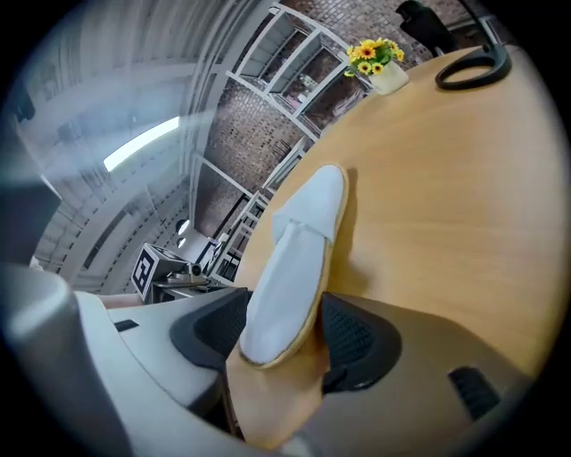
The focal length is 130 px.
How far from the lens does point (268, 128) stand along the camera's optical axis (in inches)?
88.74

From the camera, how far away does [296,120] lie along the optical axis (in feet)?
4.522

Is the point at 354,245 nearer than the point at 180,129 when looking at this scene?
Yes

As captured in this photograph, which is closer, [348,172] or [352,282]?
[352,282]

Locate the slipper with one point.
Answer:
[290, 267]

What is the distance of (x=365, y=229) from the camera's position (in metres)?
0.129

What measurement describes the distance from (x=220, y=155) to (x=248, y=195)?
131.2cm

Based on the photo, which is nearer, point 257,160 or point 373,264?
point 373,264

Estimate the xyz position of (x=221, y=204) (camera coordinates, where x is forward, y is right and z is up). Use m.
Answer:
(4.826, -2.343, 0.896)

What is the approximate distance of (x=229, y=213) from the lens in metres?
3.433

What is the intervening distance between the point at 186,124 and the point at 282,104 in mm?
2075

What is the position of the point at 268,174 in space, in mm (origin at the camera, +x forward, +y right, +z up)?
(3136, -369, 1314)

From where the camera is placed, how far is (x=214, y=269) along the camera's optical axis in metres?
1.440

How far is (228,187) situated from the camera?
154.70 inches

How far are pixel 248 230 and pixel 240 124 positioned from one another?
2242 millimetres

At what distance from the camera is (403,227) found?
92mm

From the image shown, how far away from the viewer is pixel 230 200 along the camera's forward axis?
14.455ft

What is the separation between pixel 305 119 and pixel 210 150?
2.627 m
